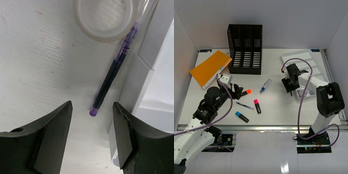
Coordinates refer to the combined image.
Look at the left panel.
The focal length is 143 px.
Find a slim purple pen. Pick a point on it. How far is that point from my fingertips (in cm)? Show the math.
Where the fingertips would meet: pixel (92, 105), depth: about 14.9 cm
Slim purple pen: pixel (114, 70), depth: about 15.2 cm
Ahead = object depth - fingertip depth = 15.2 - 14.9 = 0.3 cm
Right of the fingertips: about 2.4 cm
Down from the fingertips: about -3.6 cm
Distance = sqrt(ahead^2 + right^2 + down^2) = sqrt(0.3^2 + 2.4^2 + (-3.6)^2) = 4.3 cm
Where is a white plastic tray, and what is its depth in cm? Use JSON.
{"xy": [160, 43], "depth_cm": 10.4}
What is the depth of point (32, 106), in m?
0.18
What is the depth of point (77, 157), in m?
0.23
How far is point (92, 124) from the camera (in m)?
0.20
